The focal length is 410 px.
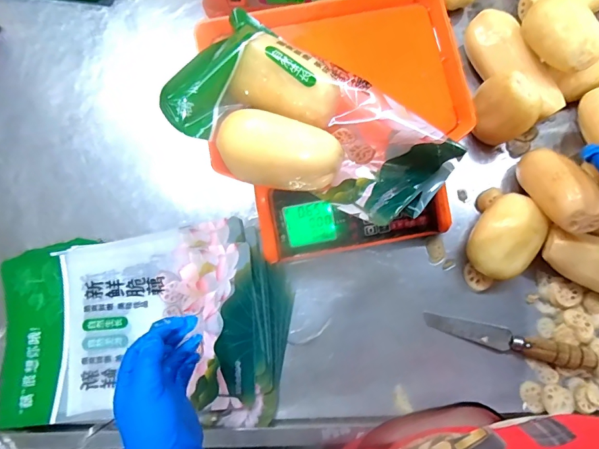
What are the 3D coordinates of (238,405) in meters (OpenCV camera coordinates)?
(-0.071, 0.216, 0.495)

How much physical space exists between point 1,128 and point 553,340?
810mm

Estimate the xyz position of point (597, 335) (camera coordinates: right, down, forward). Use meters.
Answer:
(0.381, 0.142, 0.485)

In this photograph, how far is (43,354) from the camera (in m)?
0.528

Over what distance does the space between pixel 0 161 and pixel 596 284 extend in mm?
814

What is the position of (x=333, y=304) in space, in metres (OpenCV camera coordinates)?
(0.045, 0.104, 0.524)

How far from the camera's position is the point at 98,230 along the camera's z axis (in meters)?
0.580

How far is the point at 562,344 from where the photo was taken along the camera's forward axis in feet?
1.510

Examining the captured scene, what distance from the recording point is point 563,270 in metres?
0.461

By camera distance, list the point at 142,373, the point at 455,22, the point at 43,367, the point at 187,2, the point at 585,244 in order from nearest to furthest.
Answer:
1. the point at 142,373
2. the point at 585,244
3. the point at 43,367
4. the point at 455,22
5. the point at 187,2

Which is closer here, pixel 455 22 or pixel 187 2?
pixel 455 22

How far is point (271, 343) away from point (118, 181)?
0.314 m

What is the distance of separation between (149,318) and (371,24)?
1.487ft

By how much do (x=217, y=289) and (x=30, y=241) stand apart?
270 mm

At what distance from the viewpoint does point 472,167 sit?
1.880 feet

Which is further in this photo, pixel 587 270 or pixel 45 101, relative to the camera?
pixel 45 101

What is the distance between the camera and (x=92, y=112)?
24.72 inches

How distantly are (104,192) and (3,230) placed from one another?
0.140 metres

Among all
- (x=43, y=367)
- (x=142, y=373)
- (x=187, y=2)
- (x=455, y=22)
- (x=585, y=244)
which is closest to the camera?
(x=142, y=373)

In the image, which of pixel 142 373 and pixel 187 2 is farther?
pixel 187 2

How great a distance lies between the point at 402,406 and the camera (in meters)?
0.476

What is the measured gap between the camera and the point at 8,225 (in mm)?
599

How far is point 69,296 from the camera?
0.547 meters
